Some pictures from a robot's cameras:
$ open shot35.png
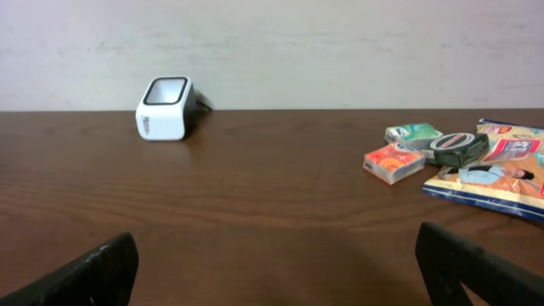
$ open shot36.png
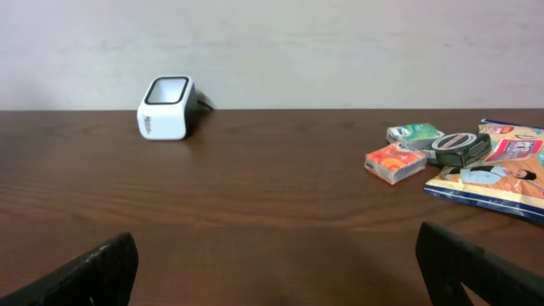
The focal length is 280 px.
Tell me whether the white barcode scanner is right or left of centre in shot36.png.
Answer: left
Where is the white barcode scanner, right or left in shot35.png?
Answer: left
